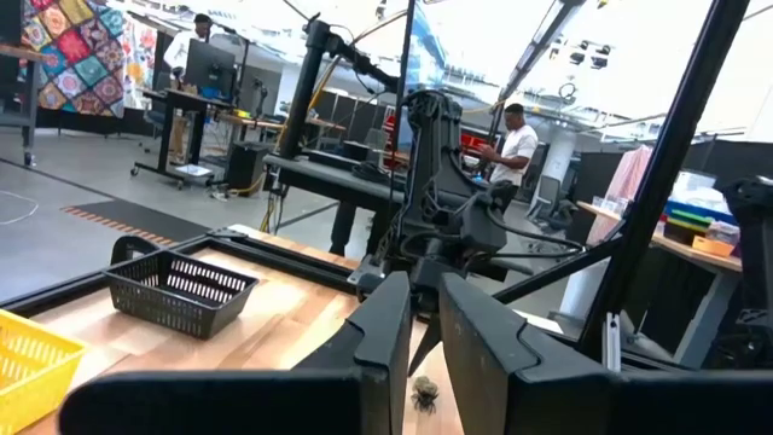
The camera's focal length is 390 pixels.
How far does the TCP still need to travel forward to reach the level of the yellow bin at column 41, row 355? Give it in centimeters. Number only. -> 18.0
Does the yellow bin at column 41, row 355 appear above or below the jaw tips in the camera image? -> below
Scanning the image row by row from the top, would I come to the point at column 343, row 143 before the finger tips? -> yes
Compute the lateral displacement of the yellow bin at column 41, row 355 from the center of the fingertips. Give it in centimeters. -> left 31.5
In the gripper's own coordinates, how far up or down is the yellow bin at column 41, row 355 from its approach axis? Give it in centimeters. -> down 17.0
